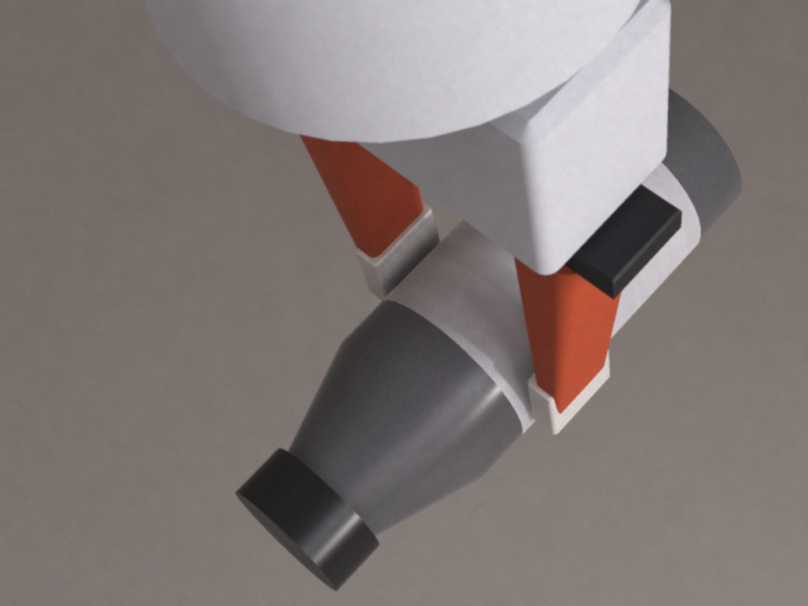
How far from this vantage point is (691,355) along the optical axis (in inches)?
32.65

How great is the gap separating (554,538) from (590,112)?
0.555m

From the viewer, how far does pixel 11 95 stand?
104.3 cm

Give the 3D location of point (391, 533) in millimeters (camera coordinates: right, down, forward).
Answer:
(-6, 118, 730)

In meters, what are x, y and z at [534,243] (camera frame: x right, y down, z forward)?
(0.019, -0.009, 0.211)

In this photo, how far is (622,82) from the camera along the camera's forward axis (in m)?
0.196

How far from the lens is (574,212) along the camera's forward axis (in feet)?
0.691

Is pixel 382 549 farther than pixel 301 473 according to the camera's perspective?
Yes

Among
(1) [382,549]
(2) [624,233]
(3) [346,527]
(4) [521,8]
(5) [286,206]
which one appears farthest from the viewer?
(5) [286,206]

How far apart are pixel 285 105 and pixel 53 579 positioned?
573mm

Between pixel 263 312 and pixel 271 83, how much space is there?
0.685m

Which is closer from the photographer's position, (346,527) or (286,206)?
(346,527)

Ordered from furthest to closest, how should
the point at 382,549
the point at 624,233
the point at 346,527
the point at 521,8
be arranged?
the point at 382,549, the point at 346,527, the point at 624,233, the point at 521,8

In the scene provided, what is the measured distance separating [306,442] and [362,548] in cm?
2.5

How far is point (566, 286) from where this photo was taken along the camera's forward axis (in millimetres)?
232

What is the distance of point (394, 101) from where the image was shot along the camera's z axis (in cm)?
17.7

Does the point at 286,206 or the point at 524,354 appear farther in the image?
the point at 286,206

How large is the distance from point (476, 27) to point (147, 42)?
38.13 inches

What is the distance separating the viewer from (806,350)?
0.832m

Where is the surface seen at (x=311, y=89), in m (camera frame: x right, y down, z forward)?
(-0.011, -0.026, 0.177)

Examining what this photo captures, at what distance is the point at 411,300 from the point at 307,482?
0.146 feet

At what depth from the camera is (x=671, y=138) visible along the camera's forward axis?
31.1 cm

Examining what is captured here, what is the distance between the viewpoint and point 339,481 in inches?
11.52
